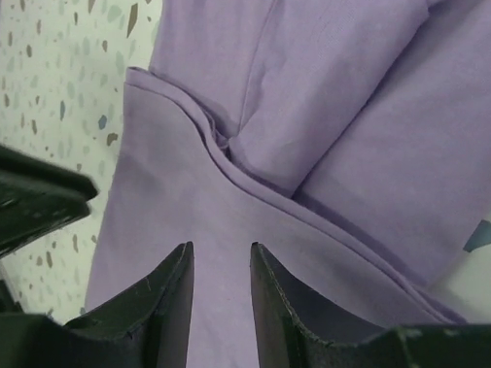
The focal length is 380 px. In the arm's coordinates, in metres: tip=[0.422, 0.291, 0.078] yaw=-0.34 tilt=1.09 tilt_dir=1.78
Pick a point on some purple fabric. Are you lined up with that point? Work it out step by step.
Purple fabric: pixel (360, 93)
Going straight down, the gripper lands at: (290, 243)
Error right in the picture ≈ 0.035 m
Error up in the picture ≈ 0.063 m
Picture right, in the arm's axes = (cos(yaw), sin(yaw)) = (cos(-0.34), sin(-0.34)) = (0.943, -0.333)
Picture up, in the arm's axes = (-sin(yaw), cos(yaw)) = (0.333, 0.943)
Move = error right × picture right + error up × picture up = 0.035 × (0.943, -0.333) + 0.063 × (0.333, 0.943) = (0.054, 0.048) m
Goal = tip + move = (0.422, 0.291) + (0.054, 0.048) = (0.476, 0.339) m
Length of the move = √(0.054² + 0.048²) = 0.072 m
Lined up (within 0.02 m)? 0.072 ≥ 0.02, so no
